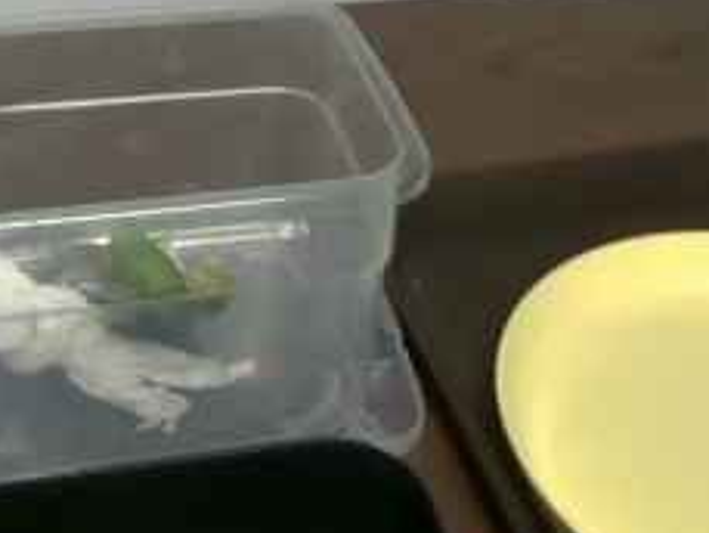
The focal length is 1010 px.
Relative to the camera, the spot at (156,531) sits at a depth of 27 cm.
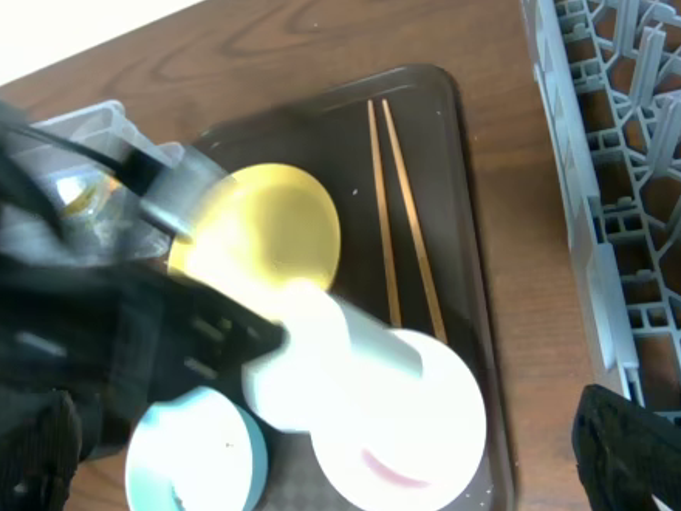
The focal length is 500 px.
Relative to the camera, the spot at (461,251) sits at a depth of 40 cm.
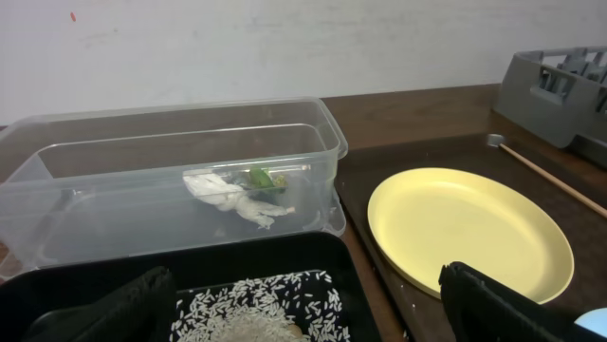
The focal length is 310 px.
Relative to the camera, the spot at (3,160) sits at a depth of 28 cm.
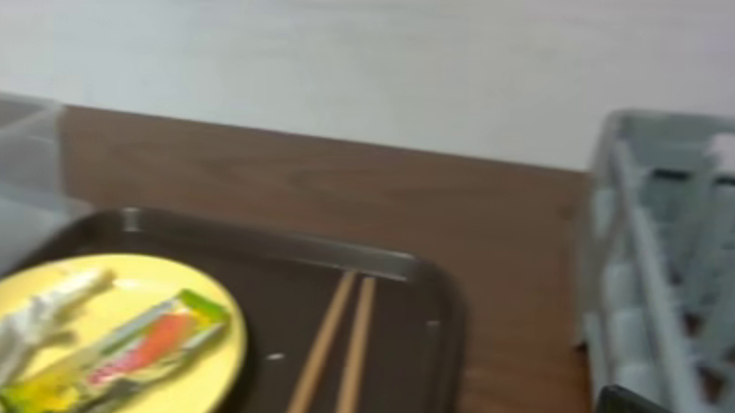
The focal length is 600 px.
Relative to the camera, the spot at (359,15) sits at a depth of 59 cm.
